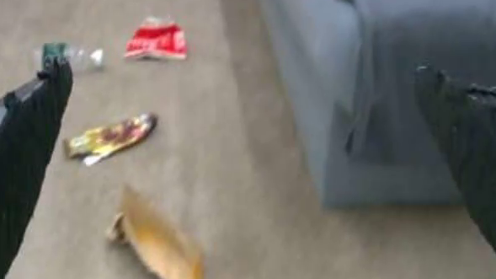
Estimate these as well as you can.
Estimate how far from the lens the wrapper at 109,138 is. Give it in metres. 0.877 metres
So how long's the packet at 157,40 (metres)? 0.155 metres
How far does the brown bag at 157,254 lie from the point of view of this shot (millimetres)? 651 millimetres
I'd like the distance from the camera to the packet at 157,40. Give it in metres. 1.138 metres
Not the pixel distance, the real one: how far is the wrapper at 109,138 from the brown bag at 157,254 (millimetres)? 285 millimetres
